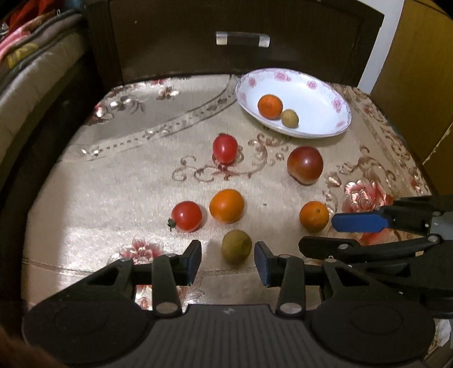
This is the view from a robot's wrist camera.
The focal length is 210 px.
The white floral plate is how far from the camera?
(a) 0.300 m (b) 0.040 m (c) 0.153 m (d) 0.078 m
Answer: (a) 0.300 m
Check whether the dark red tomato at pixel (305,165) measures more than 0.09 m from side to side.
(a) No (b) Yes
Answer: (a) No
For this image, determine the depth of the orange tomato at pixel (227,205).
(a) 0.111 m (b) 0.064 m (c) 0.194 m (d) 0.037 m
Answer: (c) 0.194 m
